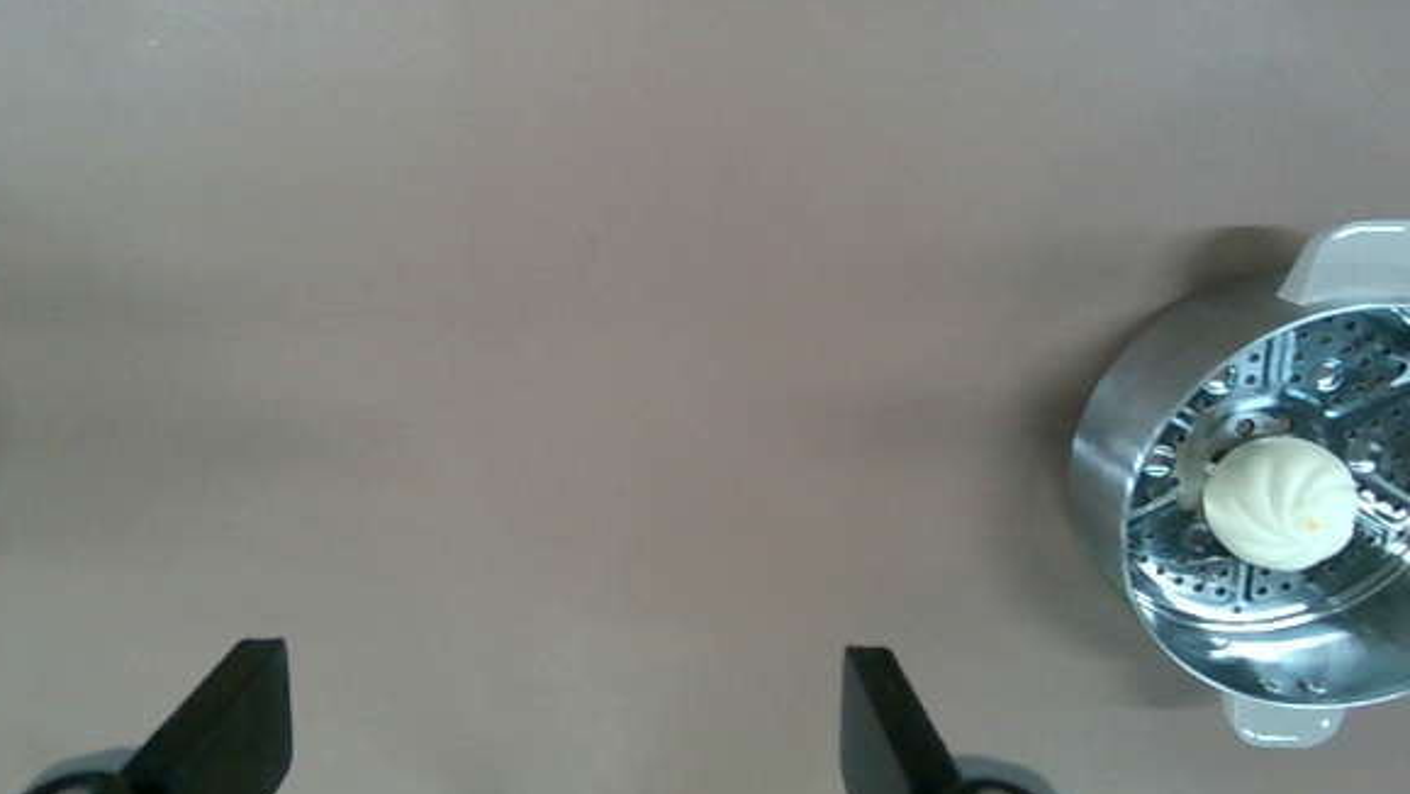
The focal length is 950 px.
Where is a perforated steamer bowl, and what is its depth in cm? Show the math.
Pixel: (1299, 356)
Edges: (1240, 286), (1240, 734)
Span in the image = 734 − 286 = 448 px
Real span ≈ 26.8 cm
Distance = focal length × real span / span in the image = 950 × 26.8 / 448 = 56.8 cm
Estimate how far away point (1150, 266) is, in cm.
54.9
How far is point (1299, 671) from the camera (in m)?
0.56
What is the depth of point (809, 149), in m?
0.54
